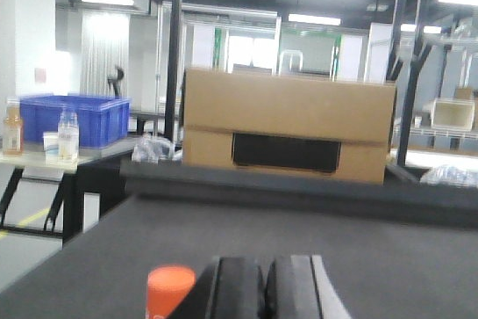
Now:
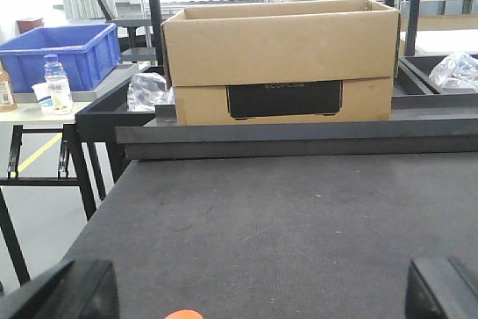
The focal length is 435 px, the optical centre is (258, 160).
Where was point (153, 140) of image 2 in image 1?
[155, 174]
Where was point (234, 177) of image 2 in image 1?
[228, 216]
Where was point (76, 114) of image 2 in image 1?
[79, 165]
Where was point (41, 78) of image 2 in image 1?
[54, 129]
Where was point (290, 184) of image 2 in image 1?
[283, 227]
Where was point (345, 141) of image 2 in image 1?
[338, 201]
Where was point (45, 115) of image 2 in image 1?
[48, 162]
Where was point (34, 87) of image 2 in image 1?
[45, 135]
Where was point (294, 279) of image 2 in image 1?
hidden
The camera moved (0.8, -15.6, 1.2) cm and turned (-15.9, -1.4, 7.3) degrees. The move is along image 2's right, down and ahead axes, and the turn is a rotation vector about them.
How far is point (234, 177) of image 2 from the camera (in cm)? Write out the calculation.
Same point in image 1: (228, 216)
Lens distortion: small
With the camera's turn undone = (228, 216) rotated by (15.9, 1.4, -7.3) degrees = (238, 98)
Shift in y = 98 - 177 = -79 px
Pixels from centre = 98 - 160 = -62 px
Depth = (focal length × move down - pixels from centre × move ahead) / shift = (435 × (-15.6) - (-62) × 1.2) / (-79) = (-6786 - (-74.4)) / (-79) = -6711.6 / (-79) = 85.0 cm
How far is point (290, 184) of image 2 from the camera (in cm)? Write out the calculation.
Same point in image 1: (283, 227)
Lens distortion: small
With the camera's turn undone = (283, 227) rotated by (15.9, 1.4, -7.3) degrees = (294, 101)
Shift in y = 101 - 184 = -83 px
Pixels from centre = 101 - 160 = -59 px
Depth = (focal length × move down - pixels from centre × move ahead) / shift = (435 × (-15.6) - (-59) × 1.2) / (-83) = (-6786 - (-70.8)) / (-83) = -6715.2 / (-83) = 80.9 cm
